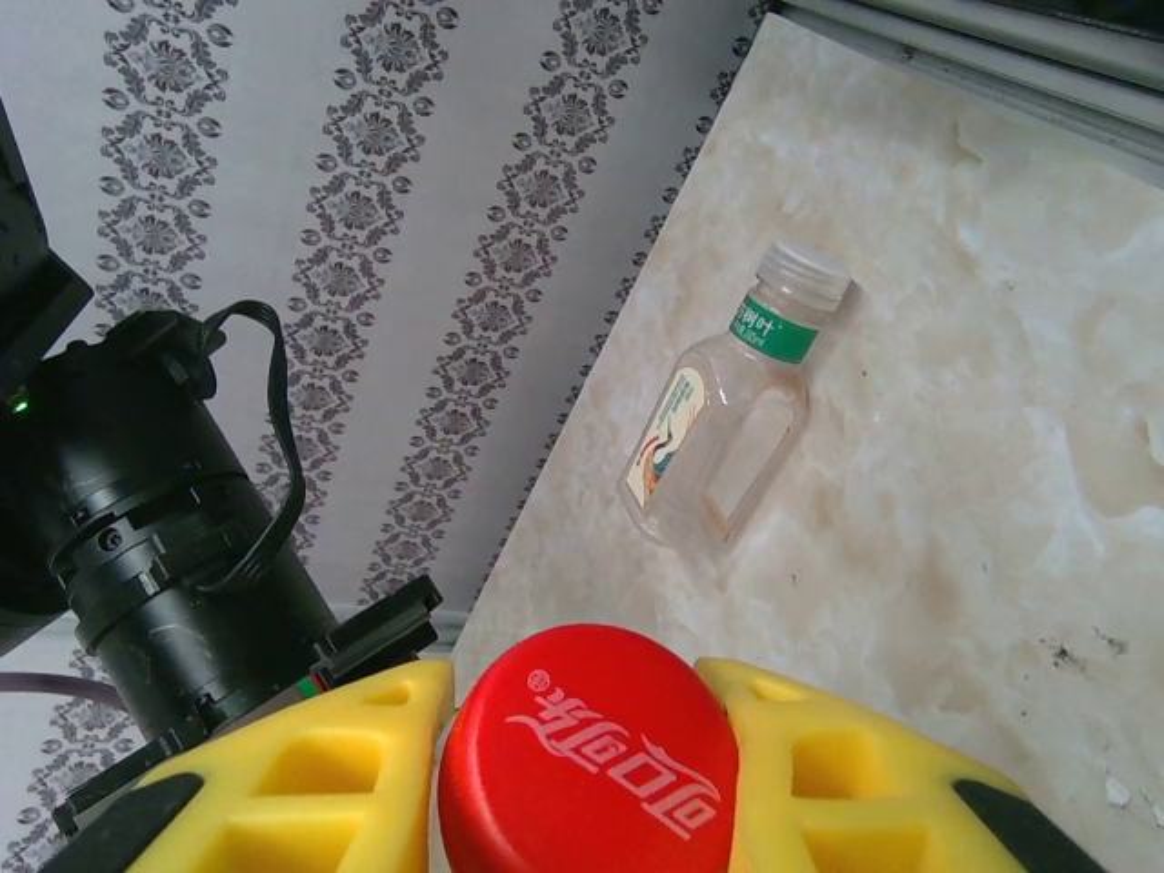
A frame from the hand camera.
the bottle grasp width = 7.3 cm
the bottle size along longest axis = 17.2 cm
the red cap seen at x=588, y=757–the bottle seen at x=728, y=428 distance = 29.9 cm
